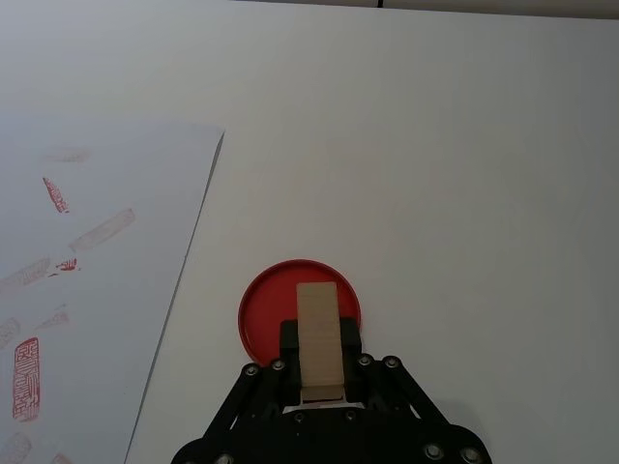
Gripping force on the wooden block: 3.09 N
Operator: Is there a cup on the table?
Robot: No, there is no cup on the table.
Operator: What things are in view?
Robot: A black gripper, a wooden block, a round red dish, and a sheet of paper with red marks are on or above a pale table.
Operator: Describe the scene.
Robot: A black gripper holds a light wooden block over a round red dish on a pale table. To the left lies a sheet of white paper with several red marks, some crisp and some faint. The rest of the table is mostly empty.
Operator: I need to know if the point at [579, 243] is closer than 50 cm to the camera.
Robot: yes
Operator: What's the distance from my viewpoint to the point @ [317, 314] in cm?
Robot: 16 cm
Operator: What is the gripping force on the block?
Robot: 3.09 N
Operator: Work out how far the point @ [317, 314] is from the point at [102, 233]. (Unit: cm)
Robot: 16 cm
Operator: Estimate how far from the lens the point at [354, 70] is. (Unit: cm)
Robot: 29 cm
